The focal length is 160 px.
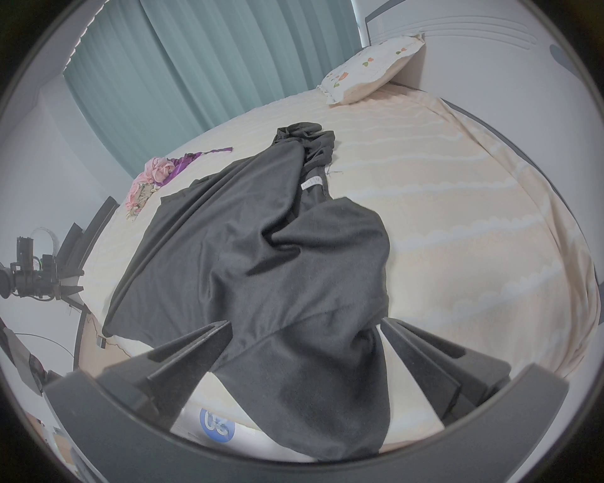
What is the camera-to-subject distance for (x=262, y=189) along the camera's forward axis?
24.8 cm

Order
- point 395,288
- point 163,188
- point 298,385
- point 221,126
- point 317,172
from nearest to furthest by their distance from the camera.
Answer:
point 298,385 → point 395,288 → point 317,172 → point 163,188 → point 221,126

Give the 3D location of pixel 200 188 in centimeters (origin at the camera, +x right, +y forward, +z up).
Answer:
(-23.0, 32.7, 12.1)

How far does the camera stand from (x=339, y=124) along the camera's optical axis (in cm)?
35.8

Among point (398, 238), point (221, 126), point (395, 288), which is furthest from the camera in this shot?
point (221, 126)

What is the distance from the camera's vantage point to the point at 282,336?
0.389 ft

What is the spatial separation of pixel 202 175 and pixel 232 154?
0.371ft

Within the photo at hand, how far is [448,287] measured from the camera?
11.2cm

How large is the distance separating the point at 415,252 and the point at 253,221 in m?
0.19

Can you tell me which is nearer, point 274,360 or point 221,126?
point 274,360

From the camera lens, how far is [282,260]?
16.4 centimetres

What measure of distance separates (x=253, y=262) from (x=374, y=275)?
116mm

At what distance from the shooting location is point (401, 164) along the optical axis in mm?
215

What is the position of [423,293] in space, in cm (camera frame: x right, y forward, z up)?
(10.7, 11.8, -4.5)

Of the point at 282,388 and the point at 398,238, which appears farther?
the point at 398,238

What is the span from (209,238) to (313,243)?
172 millimetres

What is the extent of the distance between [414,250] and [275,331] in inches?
5.90

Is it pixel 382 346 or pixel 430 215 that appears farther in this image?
pixel 430 215

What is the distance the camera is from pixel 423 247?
0.459 ft

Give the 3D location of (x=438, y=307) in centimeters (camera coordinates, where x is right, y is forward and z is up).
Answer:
(11.6, 10.8, -5.6)

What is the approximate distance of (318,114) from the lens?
445 mm

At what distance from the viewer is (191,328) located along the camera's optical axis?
0.498ft

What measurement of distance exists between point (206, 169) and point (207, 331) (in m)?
0.53
